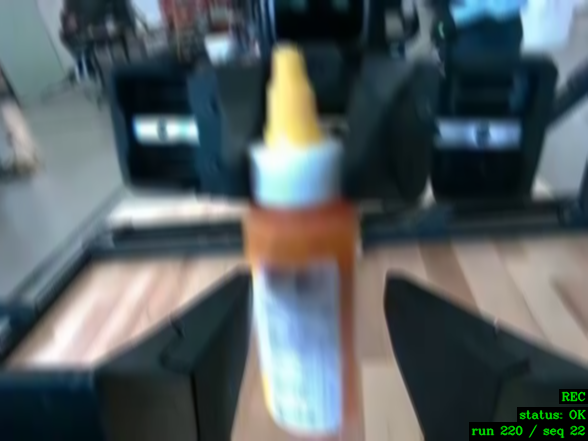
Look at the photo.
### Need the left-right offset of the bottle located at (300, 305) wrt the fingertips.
0.7 cm to the left

